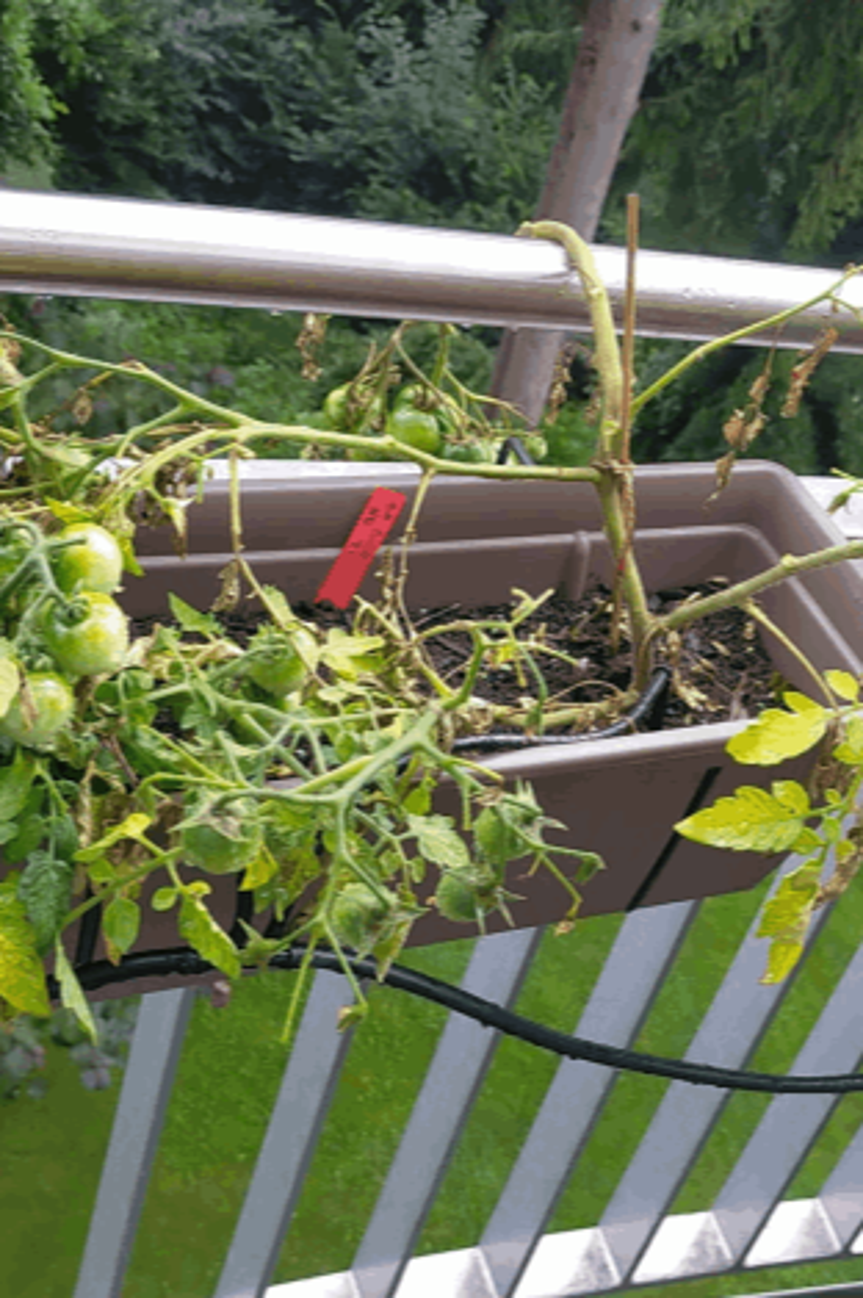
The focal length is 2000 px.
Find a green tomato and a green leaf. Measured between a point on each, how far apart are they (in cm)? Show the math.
Green tomato: at (87, 635), depth: about 111.3 cm
Green leaf: at (745, 823), depth: about 119.2 cm
Difference in the image plane: about 39.4 cm
Depth difference = 119.2 - 111.3 = 7.9 cm
Total distance = sqrt(difference in the image plane^2 + depth difference^2) = sqrt(39.4^2 + 7.9^2) = 40.2 cm
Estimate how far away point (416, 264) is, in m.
1.379
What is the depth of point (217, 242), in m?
1.318
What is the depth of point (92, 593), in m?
1.131
